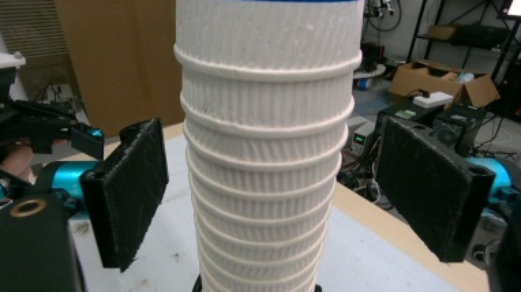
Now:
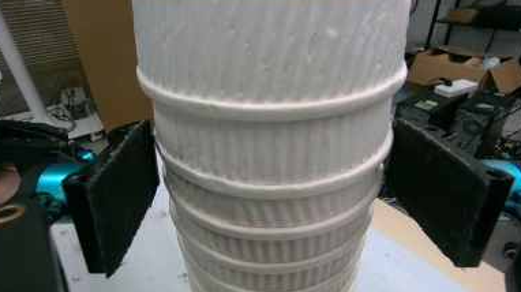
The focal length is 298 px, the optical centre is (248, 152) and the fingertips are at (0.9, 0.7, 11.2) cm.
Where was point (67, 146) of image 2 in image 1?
[77, 124]
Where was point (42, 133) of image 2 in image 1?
[55, 112]
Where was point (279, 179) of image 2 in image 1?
[274, 124]
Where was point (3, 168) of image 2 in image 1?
[16, 146]
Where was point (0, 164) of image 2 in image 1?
[18, 139]
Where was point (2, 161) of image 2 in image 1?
[20, 136]
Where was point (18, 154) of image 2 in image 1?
[34, 131]
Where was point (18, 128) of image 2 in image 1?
[33, 108]
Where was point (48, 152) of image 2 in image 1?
[60, 129]
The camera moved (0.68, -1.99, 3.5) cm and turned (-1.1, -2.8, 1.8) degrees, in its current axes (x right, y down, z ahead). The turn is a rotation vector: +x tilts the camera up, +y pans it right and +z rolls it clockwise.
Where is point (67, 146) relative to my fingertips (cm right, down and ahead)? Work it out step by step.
Match in image 1: (77, 124)
Lens distortion: small
Without the rotation = (77, 124) rotated by (1.1, 2.8, -1.8) degrees = (95, 124)
Shift in x = 95 − 67 = 28 px
Pixels from centre = 95 − 248 = -153 px
Depth = (focal length × move right − pixels from centre × move ahead) / shift = (298 × 0.68 − (-153) × 3.5) / 28 = (202.64 − (-535.5)) / 28 = 738.14 / 28 = 26.4 cm
Right of the camera ≈ -16.2 cm
Down from the camera ≈ -0.5 cm
From the fingertips = (right, down, depth) − fingertips = (-16.2, -0.5, 26.4) − (0.9, 0.7, 11.2) = (-17.1, -1.2, 15.2) cm
Would closing now pinch that exact spot? no
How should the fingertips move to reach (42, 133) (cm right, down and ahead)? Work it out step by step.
Match in image 1: (55, 112)
Lens distortion: small
Without the rotation = (55, 112) rotated by (1.1, 2.8, -1.8) degrees = (73, 113)
Shift in x = 73 − 42 = 31 px
Pixels from centre = 73 − 248 = -175 px
Depth = (focal length × move right − pixels from centre × move ahead) / shift = (298 × 0.68 − (-175) × 3.5) / 31 = (202.64 − (-612.5)) / 31 = 815.14 / 31 = 26.3 cm
Right of the camera = (x − centre x) × depth / focal length = (42 − 248) × 26.3 / 298 = -18.2 cm
Down from the camera = (y − centre y) × depth / focal length = (133 − 152) × 26.3 / 298 = -1.7 cm
From the fingertips = (right, down, depth) − fingertips = (-18.2, -1.7, 26.3) − (0.9, 0.7, 11.2) = (-19.1, -2.4, 15.1) cm
Would closing now pinch that exact spot? no
